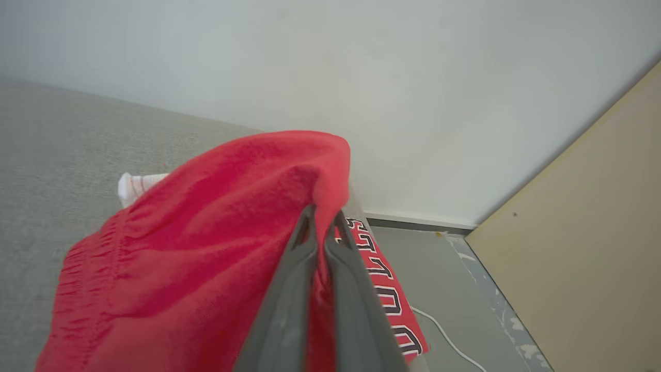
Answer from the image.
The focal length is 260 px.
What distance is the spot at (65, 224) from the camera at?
17.1 cm
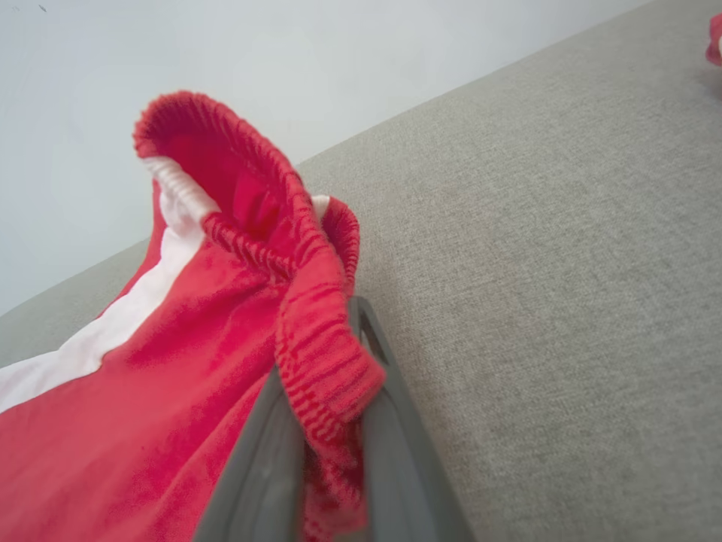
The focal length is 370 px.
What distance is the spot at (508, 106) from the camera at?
25.2 cm
